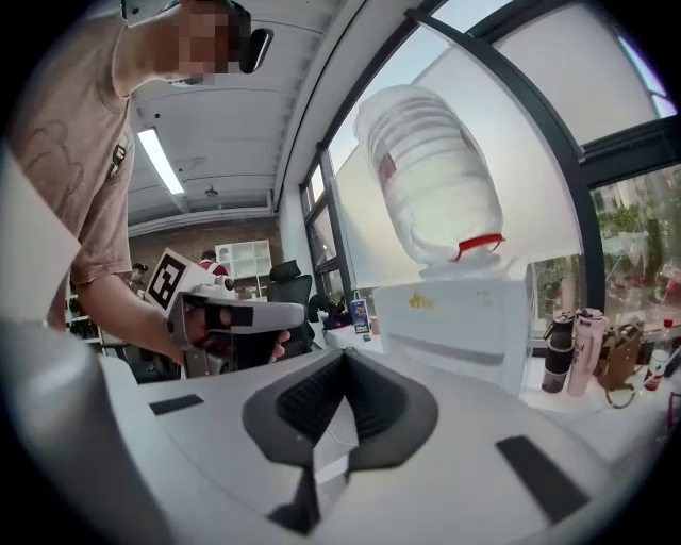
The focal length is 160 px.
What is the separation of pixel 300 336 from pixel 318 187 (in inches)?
73.96

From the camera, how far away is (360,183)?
50.57 inches

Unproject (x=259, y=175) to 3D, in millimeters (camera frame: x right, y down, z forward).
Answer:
(-1434, -1605, 2288)

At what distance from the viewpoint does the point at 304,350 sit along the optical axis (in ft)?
3.503

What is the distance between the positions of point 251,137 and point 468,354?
8.718 ft

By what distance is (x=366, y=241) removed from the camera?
1353 millimetres

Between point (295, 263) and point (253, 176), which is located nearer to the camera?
point (295, 263)

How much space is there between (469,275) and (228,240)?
3.591 metres

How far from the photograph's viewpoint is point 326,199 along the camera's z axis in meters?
1.705

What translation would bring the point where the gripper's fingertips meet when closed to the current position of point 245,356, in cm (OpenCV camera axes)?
(-11.6, 5.2, 6.1)

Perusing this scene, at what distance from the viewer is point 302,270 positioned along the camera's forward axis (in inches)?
92.91

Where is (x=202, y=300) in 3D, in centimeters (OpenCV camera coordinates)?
(-13.9, 2.9, 12.7)

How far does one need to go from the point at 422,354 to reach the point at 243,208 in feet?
11.269

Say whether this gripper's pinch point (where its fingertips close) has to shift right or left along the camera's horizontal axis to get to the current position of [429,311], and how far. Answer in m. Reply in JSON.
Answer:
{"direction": "right", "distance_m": 0.143}

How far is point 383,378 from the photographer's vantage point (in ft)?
0.226

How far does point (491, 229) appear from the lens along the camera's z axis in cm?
22.1

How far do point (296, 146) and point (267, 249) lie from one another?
6.211ft

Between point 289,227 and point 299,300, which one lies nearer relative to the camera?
point 299,300

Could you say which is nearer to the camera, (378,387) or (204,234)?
(378,387)

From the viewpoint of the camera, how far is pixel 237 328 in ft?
0.441

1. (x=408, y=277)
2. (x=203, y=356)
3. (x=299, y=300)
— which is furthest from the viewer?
(x=299, y=300)

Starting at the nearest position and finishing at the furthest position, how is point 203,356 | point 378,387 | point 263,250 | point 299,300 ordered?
point 378,387, point 203,356, point 299,300, point 263,250

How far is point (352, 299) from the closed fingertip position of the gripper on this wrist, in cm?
150.8

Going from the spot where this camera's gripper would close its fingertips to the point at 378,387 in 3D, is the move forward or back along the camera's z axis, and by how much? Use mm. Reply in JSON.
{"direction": "back", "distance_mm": 35}

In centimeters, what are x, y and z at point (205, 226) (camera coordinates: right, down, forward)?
(-276.3, -88.8, 257.1)

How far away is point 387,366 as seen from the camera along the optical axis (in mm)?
79

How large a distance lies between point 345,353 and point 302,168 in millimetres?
2607
